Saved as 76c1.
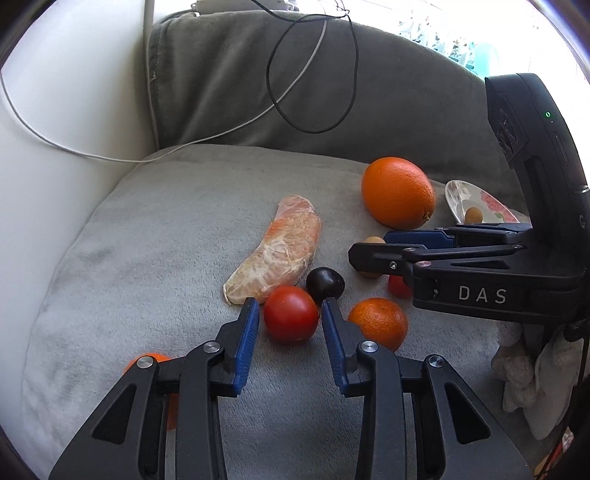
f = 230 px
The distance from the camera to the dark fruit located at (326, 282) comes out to 136 mm.
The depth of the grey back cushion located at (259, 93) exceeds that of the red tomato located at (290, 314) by 127 mm.
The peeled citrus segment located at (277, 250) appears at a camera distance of 141 mm.
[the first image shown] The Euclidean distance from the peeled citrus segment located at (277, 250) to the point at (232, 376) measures 87 mm.
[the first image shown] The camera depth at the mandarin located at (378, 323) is 109 mm.
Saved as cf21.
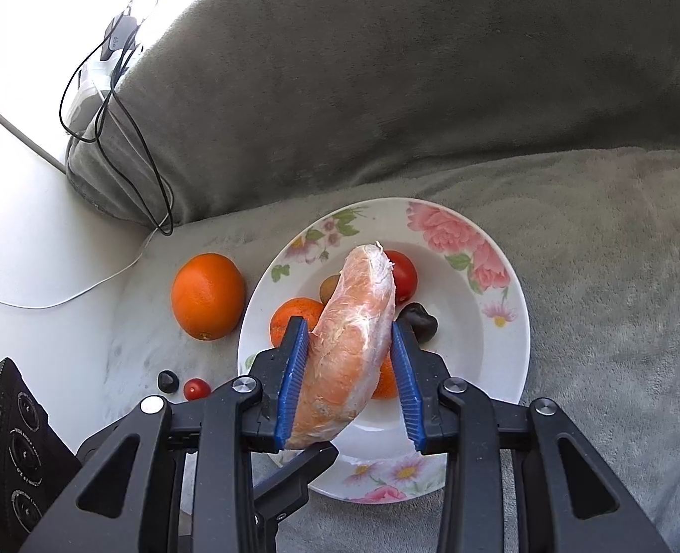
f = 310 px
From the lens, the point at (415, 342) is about 102 mm away.
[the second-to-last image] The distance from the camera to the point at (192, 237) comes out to 165 mm.
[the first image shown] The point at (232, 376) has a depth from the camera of 65 mm.
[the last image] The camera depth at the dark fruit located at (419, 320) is 160 mm.
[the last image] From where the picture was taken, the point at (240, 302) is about 244 mm away.
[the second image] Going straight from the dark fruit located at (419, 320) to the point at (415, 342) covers 60 mm.
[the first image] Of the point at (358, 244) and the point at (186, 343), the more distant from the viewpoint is the point at (358, 244).
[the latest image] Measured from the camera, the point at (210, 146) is 254 mm away.
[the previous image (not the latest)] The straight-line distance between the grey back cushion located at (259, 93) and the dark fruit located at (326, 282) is 241 mm.
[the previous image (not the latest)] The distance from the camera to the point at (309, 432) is 85 mm.
